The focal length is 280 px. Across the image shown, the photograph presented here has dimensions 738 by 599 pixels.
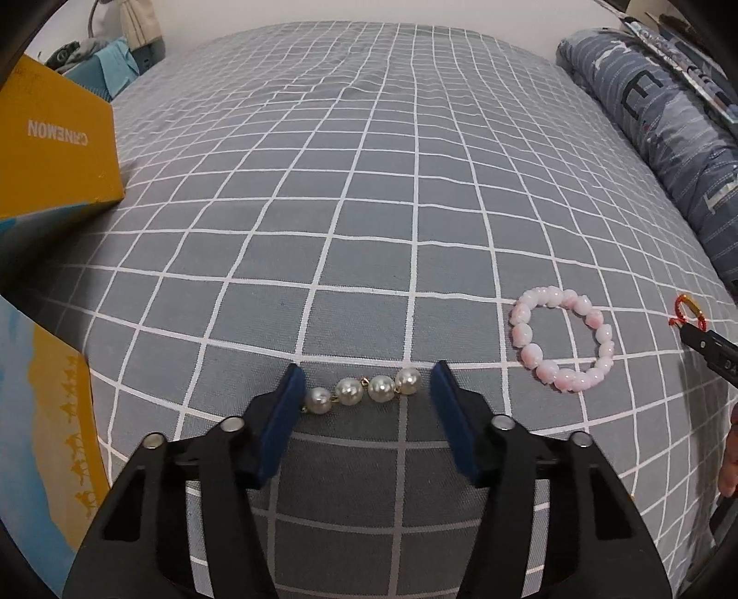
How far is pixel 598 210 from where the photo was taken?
0.207 m

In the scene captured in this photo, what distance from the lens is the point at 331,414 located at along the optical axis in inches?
4.30

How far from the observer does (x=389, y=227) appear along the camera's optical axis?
0.168m

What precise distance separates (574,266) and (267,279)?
201 millimetres

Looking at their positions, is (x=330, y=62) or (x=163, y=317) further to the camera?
(x=330, y=62)

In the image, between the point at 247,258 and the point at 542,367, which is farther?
the point at 247,258

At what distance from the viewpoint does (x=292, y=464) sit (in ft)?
0.318

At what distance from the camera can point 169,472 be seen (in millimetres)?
53

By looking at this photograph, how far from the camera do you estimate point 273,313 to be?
0.133m

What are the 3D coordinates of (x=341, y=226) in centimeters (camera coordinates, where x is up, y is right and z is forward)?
(4.6, -1.6, 16.7)

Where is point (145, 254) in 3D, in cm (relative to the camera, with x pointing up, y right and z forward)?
(3.4, -15.4, 15.1)

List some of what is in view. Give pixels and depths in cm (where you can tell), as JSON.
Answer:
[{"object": "pearl strand", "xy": [381, 389]}, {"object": "pink bead bracelet", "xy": [564, 344]}, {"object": "grey checked bed", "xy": [369, 194], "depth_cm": 18.6}]

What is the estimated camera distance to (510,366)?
123mm

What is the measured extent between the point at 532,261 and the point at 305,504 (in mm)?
183

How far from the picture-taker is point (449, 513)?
3.46 inches

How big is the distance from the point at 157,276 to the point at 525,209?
0.266 m

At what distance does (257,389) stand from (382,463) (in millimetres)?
61
